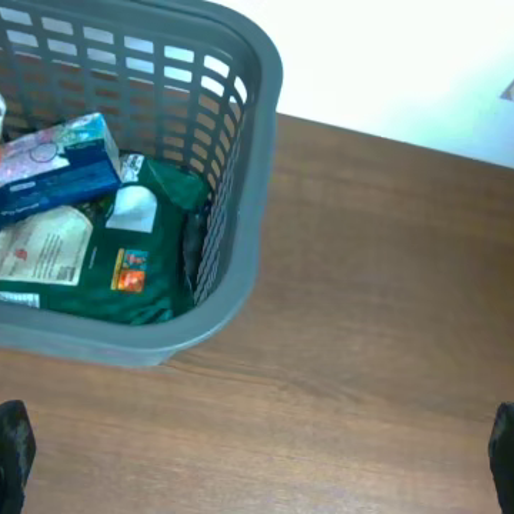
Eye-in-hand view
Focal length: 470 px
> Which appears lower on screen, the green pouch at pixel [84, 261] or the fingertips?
the fingertips
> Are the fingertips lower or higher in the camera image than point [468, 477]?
higher
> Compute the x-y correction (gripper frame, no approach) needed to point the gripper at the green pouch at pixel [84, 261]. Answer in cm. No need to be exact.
17 centimetres left / 12 centimetres down
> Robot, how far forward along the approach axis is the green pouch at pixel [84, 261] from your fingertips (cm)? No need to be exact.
32 centimetres
